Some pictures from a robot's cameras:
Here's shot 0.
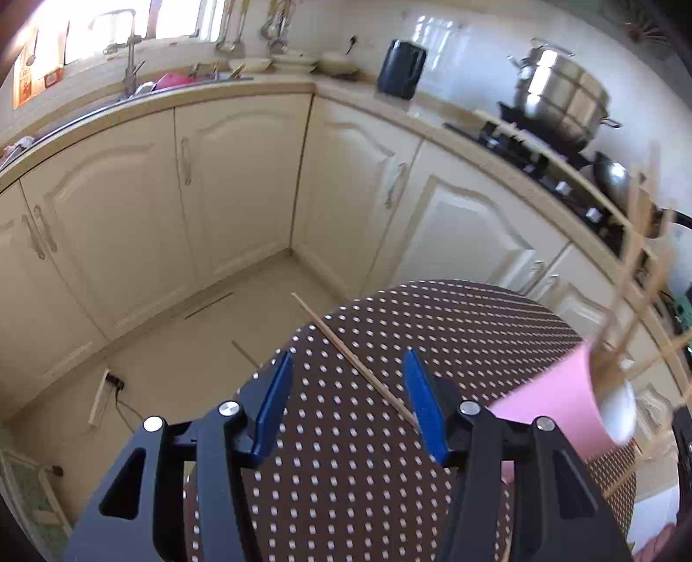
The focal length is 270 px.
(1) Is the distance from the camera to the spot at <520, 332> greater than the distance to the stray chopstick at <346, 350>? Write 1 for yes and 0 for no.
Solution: 1
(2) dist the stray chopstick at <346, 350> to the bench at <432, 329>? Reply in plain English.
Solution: Roughly 9.0 cm in a straight line.
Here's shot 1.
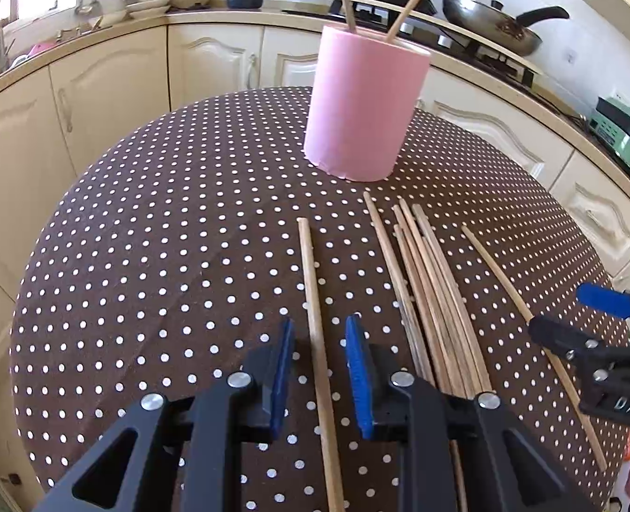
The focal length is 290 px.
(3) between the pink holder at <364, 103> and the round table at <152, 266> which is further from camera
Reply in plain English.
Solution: It would be the pink holder.
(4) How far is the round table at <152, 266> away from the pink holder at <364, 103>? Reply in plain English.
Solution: Looks like 16.4 cm.
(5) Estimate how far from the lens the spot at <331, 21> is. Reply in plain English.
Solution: It's 48.5 cm away.
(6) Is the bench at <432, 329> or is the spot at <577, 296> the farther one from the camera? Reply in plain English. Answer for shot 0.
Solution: The spot at <577, 296>.
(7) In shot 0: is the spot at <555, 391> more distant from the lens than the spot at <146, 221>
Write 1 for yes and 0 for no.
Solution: 0
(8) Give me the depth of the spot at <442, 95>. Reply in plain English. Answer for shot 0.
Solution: The camera is 91.3 cm from the spot at <442, 95>.
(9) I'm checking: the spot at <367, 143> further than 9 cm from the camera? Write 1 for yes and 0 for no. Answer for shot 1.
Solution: 1
